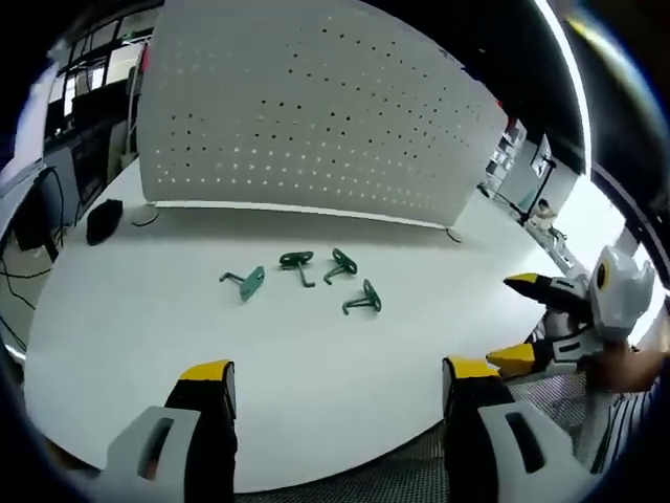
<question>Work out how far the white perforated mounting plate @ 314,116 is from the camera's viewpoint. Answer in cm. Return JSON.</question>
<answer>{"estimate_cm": 27.5}</answer>
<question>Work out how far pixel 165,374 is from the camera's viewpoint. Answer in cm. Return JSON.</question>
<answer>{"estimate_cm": 13.0}</answer>
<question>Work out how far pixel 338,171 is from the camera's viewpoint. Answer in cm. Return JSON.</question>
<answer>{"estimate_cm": 35.4}</answer>
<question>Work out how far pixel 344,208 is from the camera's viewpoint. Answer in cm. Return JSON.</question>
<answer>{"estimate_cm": 41.3}</answer>
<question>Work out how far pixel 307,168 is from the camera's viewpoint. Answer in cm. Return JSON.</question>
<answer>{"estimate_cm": 33.4}</answer>
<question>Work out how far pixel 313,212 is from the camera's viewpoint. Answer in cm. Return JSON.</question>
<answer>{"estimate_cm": 39.6}</answer>
